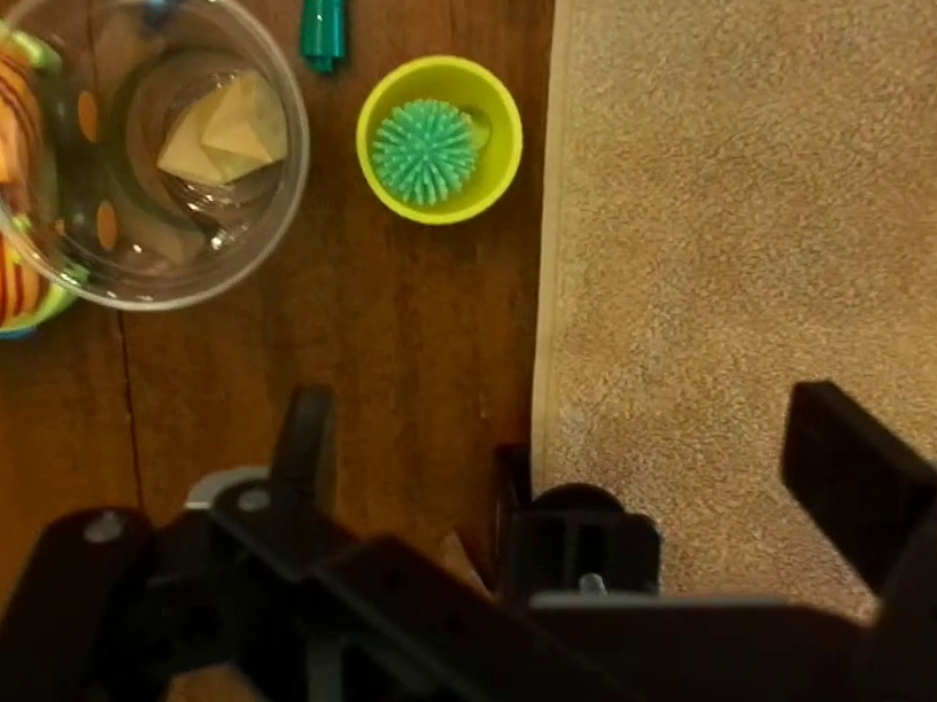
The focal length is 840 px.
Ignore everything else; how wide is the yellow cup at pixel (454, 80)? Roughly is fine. Approx. 59 mm
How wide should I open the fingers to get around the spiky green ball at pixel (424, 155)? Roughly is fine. Approx. 36 mm
